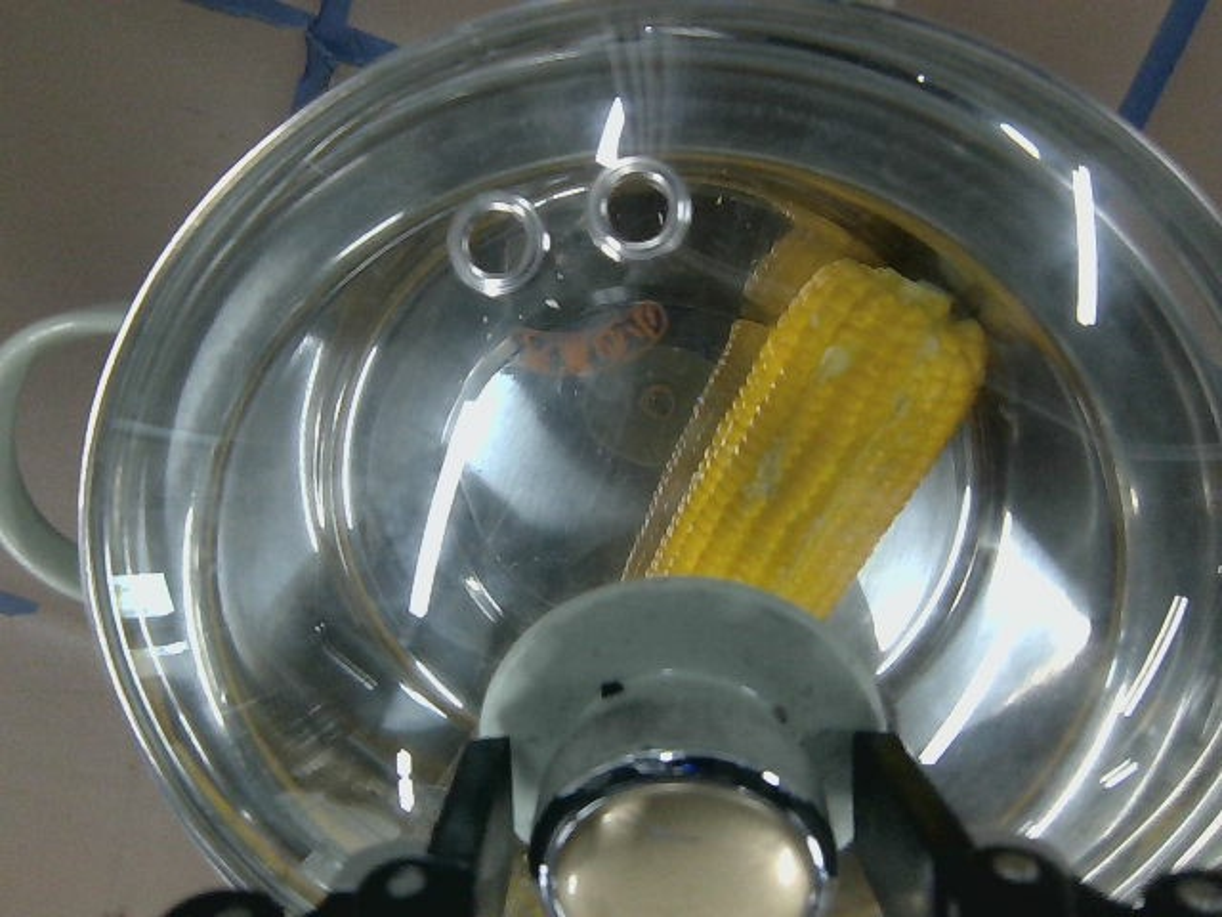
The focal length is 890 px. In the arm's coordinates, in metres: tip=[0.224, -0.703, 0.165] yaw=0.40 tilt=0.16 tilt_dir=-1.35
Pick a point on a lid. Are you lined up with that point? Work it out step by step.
Lid: at (413, 363)
Where the gripper would land: (680, 778)
Error right in the image ~ -0.072 m
Error up in the image ~ 0.058 m
Image right, in the arm's axes = (cos(yaw), sin(yaw)) = (cos(0.40), sin(0.40)) = (0.921, 0.389)
Image up, in the arm's axes = (-sin(yaw), cos(yaw)) = (-0.389, 0.921)
Move = error right * image right + error up * image up = -0.072 * (0.921, 0.389) + 0.058 * (-0.389, 0.921) = (-0.089, 0.025) m
Target = tip + move = (0.224, -0.703) + (-0.089, 0.025) = (0.135, -0.678) m
Length of the move = sqrt((-0.089)**2 + 0.025**2) = 0.092 m
Lined up (within 0.02 m)? 0.092 >= 0.02, so no
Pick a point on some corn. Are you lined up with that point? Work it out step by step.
Corn: at (863, 381)
Where the gripper would land: (680, 778)
Error right in the image ~ 0.046 m
Error up in the image ~ 0.059 m
Image right, in the arm's axes = (cos(yaw), sin(yaw)) = (cos(0.40), sin(0.40)) = (0.921, 0.389)
Image up, in the arm's axes = (-sin(yaw), cos(yaw)) = (-0.389, 0.921)
Move = error right * image right + error up * image up = 0.046 * (0.921, 0.389) + 0.059 * (-0.389, 0.921) = (0.019, 0.072) m
Target = tip + move = (0.224, -0.703) + (0.019, 0.072) = (0.243, -0.631) m
Length of the move = sqrt(0.019**2 + 0.072**2) = 0.074 m
Lined up (within 0.02 m)? 0.074 >= 0.02, so no
